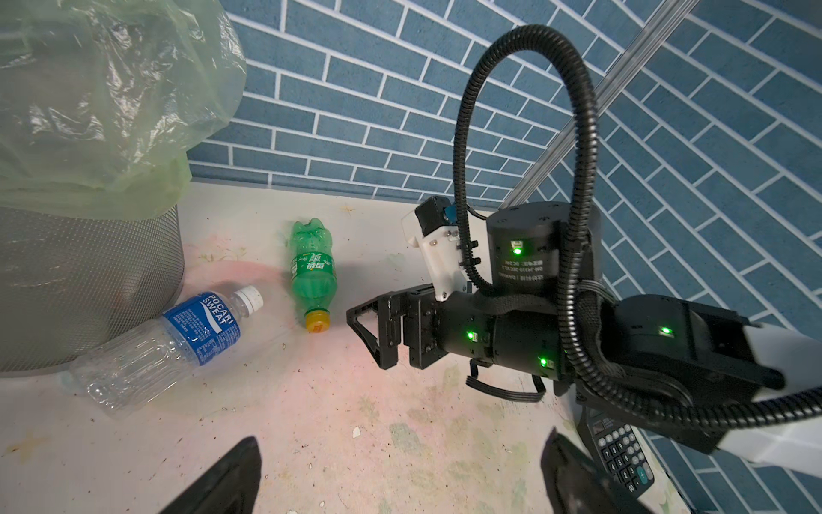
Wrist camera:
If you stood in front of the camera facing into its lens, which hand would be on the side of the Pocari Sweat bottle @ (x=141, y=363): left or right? right
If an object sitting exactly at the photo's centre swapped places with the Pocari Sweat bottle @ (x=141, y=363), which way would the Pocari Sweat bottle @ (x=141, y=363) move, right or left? right
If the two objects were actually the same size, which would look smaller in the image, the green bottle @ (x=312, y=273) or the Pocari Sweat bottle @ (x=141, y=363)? the green bottle
